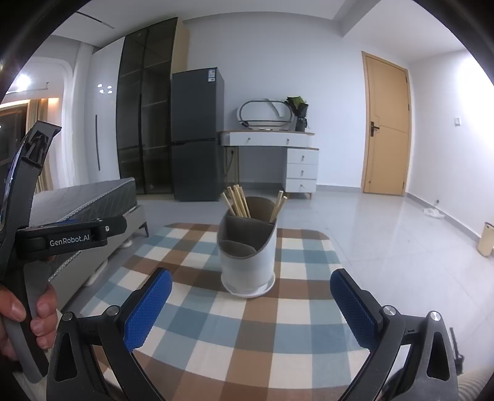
**Question:** Real-world size check: is the fridge near [198, 91] or the smooth grey round holder near [246, 241] larger?
**Answer:** fridge

**Question:** Does sliding the checked cloth near [283, 344] across to the fridge near [198, 91] bring it closer to the camera or take it farther from the camera?
**Answer:** farther

**Question:** Suppose the fridge near [198, 91] doesn't move. Would the smooth grey round holder near [246, 241] have to travel farther from the camera or closer to the camera to reach it?
**Answer:** farther

**Question:** If the robot picked up the checked cloth near [283, 344], which horizontal direction would it need to carry it to reach the fridge near [198, 91]?
**Answer:** left

**Question:** Moving the smooth grey round holder near [246, 241] toward the fridge near [198, 91]: up or down, as seen in the picture?
**Answer:** up

**Question:** If the checked cloth near [283, 344] were slid to the fridge near [198, 91], which way would it move in the image, down or up?
**Answer:** up

